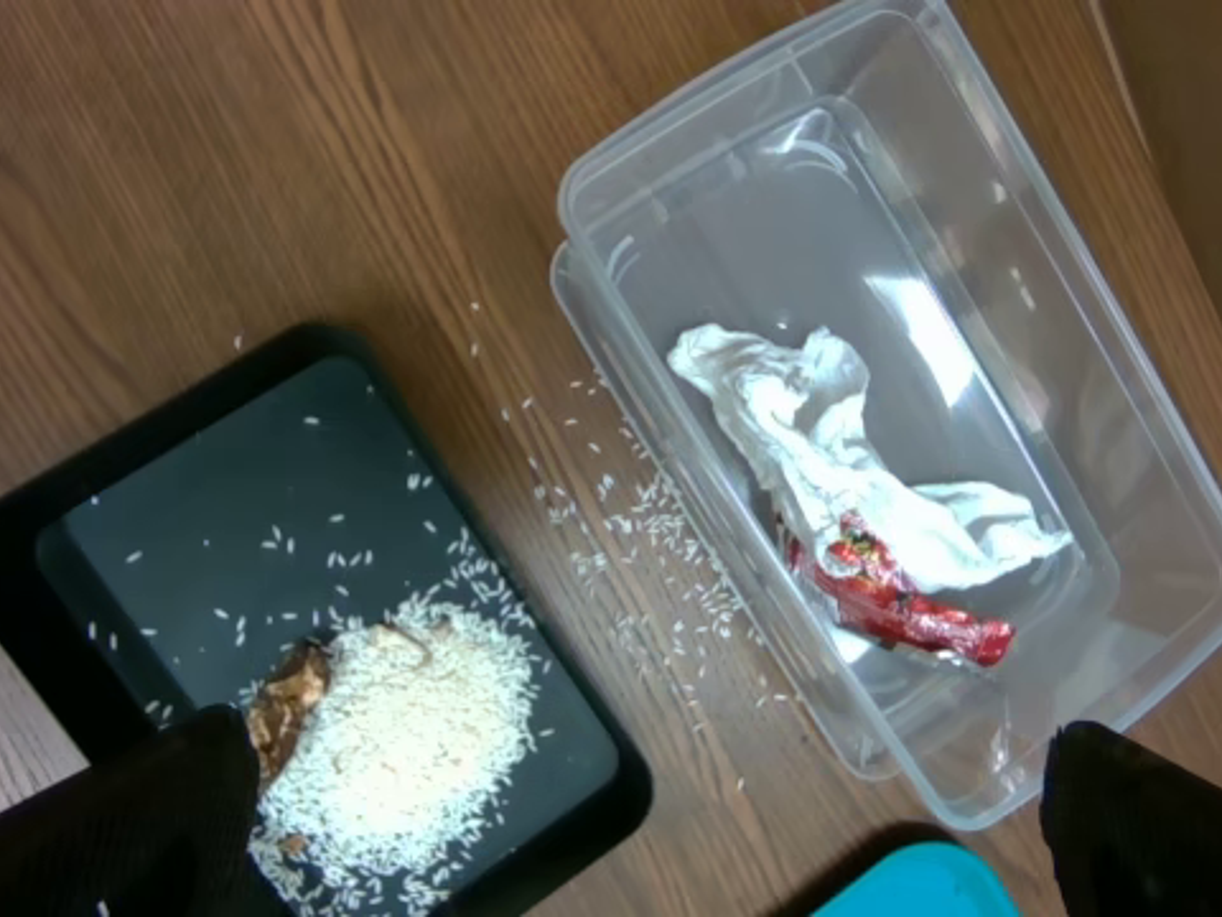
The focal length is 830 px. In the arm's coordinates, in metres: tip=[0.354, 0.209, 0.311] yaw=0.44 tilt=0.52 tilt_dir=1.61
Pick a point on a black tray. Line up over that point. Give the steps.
Black tray: pixel (286, 447)
Spot straight below the gripper: (512, 541)
Gap right in the image ~ -0.104 m
Gap up in the image ~ 0.045 m
Image right, in the arm's axes = (cos(yaw), sin(yaw)) = (cos(0.44), sin(0.44)) = (0.905, 0.426)
Image up, in the arm's axes = (-sin(yaw), cos(yaw)) = (-0.426, 0.905)
Move = gap right * image right + gap up * image up = -0.104 * (0.905, 0.426) + 0.045 * (-0.426, 0.905) = (-0.113, -0.004) m
Goal = tip + move = (0.354, 0.209) + (-0.113, -0.004) = (0.241, 0.205) m
Distance to move = sqrt((-0.113)**2 + (-0.004)**2) = 0.113 m
Lined up before moving (within 0.02 m)? 0.113 >= 0.02, so no
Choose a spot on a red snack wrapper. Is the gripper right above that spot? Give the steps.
Red snack wrapper: pixel (887, 610)
Spot straight below the gripper: (512, 541)
Gap right in the image ~ 0.179 m
Gap up in the image ~ -0.031 m
Image right, in the arm's axes = (cos(yaw), sin(yaw)) = (cos(0.44), sin(0.44)) = (0.905, 0.426)
Image up, in the arm's axes = (-sin(yaw), cos(yaw)) = (-0.426, 0.905)
Move = gap right * image right + gap up * image up = 0.179 * (0.905, 0.426) + (-0.031) * (-0.426, 0.905) = (0.175, 0.048) m
Goal = tip + move = (0.354, 0.209) + (0.175, 0.048) = (0.529, 0.257) m
Distance to move = sqrt(0.175**2 + 0.048**2) = 0.181 m
Lined up (within 0.02 m)? 0.181 >= 0.02, so no
